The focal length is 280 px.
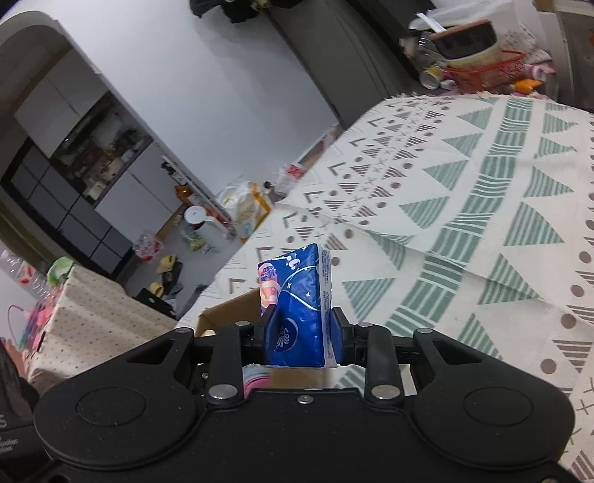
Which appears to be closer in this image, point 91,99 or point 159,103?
point 159,103

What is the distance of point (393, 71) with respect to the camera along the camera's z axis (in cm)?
63.2

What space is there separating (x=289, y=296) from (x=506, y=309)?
0.220 metres

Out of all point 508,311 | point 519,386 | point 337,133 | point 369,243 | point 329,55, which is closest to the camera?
point 519,386

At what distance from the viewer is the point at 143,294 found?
135.3 cm

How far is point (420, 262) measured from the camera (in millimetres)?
309

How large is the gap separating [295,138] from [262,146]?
0.213m

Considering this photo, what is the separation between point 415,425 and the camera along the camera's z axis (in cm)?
4.4

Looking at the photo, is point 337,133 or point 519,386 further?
point 337,133

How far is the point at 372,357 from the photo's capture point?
2.95 inches

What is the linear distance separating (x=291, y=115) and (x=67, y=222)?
8.455 ft

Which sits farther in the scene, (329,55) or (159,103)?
(329,55)

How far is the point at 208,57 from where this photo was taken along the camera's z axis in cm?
110.6

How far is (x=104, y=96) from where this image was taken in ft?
5.825

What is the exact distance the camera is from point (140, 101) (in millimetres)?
1014

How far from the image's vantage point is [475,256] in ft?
0.862

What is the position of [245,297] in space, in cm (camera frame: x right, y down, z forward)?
(-7.6, 6.7, 34.5)

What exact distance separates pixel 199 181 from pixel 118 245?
1.950 meters

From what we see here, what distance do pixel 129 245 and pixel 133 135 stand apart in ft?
3.942

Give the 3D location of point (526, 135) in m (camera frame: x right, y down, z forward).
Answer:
(0.352, -0.173, 0.308)

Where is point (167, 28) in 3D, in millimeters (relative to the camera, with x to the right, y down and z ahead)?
(-679, -1065, 923)

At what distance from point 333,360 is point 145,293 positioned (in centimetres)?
153.7

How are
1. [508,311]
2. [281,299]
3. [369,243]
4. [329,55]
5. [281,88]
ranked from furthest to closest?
[281,88] → [329,55] → [369,243] → [508,311] → [281,299]
